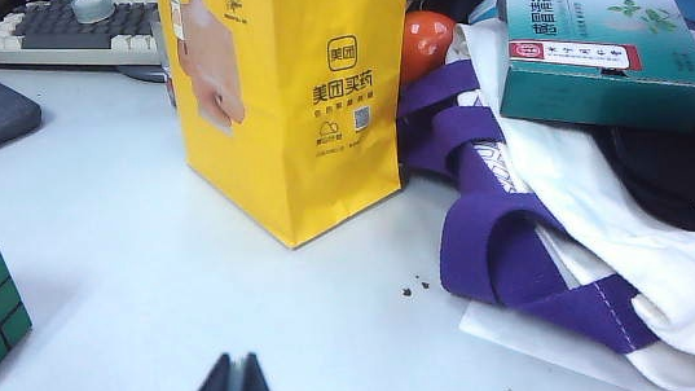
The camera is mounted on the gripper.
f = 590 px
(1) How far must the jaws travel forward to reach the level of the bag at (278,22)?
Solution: 22.9 centimeters.
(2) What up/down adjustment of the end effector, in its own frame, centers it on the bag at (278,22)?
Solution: 2.8 centimeters down.
